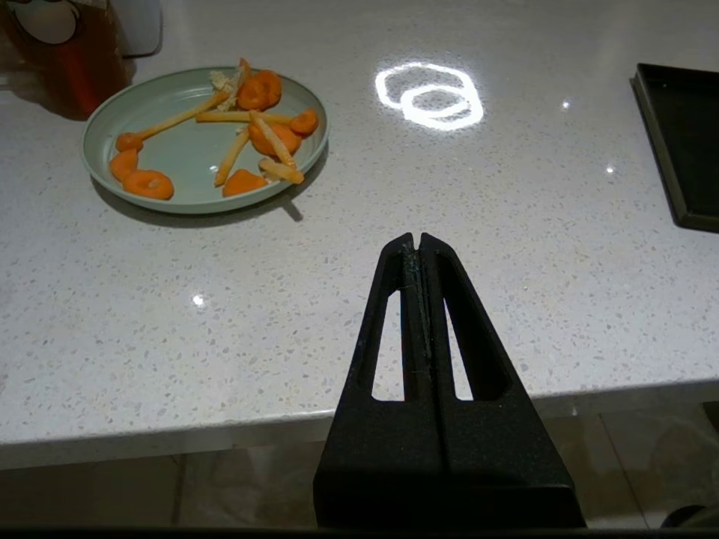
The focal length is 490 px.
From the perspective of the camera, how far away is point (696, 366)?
0.977 feet

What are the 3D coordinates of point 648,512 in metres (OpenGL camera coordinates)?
(0.635, -0.534, -1.042)

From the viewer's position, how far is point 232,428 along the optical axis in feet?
0.907

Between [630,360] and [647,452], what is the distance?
41.35 inches

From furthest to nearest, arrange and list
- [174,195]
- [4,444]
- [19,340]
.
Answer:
[174,195] → [19,340] → [4,444]

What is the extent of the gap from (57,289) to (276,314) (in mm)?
149

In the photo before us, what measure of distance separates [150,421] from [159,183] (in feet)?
0.619

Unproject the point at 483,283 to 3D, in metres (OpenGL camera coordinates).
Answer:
(0.086, -0.010, -0.338)

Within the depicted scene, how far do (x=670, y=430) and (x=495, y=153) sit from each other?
1096 mm

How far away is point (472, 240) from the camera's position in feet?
1.197

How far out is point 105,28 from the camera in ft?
1.373

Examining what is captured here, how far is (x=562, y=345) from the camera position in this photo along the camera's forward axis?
0.306 m

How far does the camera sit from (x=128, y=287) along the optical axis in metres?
0.333

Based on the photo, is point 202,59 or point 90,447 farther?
point 202,59

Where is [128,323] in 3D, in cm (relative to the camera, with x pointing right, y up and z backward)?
(-14.7, -3.4, -31.4)

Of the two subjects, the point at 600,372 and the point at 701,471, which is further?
the point at 701,471

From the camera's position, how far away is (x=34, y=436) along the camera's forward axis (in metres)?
0.267

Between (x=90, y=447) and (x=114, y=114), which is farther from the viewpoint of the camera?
(x=114, y=114)

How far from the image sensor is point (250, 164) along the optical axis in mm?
410

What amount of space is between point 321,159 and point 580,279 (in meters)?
0.231

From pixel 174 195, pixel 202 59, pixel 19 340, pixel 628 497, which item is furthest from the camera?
pixel 628 497

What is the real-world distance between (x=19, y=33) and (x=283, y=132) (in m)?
0.214

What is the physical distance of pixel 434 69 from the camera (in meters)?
0.540
